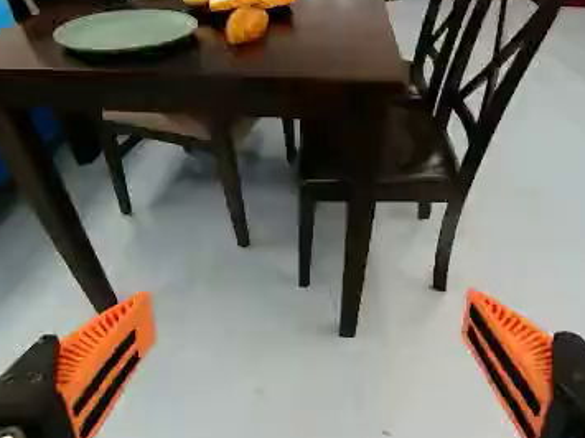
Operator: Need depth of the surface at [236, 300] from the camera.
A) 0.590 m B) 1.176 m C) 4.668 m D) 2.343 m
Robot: B) 1.176 m
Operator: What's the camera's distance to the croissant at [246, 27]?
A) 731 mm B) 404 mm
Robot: A) 731 mm
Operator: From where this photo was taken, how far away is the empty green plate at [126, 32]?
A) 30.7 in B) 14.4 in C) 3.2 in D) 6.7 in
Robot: A) 30.7 in
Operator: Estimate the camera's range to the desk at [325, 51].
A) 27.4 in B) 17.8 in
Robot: A) 27.4 in
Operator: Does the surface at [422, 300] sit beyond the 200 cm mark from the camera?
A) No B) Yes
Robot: A) No
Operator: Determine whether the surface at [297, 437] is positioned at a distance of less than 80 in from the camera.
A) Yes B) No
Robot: A) Yes
